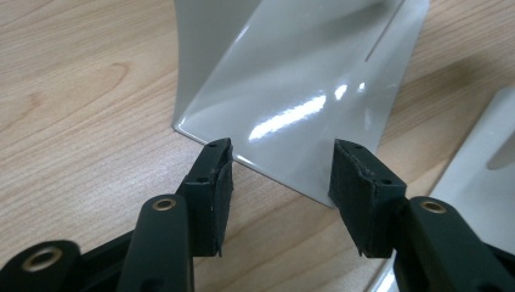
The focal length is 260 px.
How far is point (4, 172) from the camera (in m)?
0.11
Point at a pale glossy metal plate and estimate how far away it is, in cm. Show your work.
Pixel: (292, 63)
Edges: (176, 102), (392, 102)
Size in pixels = 392 - 176 = 216 px
True size: about 10.3 cm
Depth = focal length * true size / size in pixels = 260 * 10.3 / 216 = 12.4 cm
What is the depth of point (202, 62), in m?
0.13
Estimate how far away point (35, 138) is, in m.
0.12
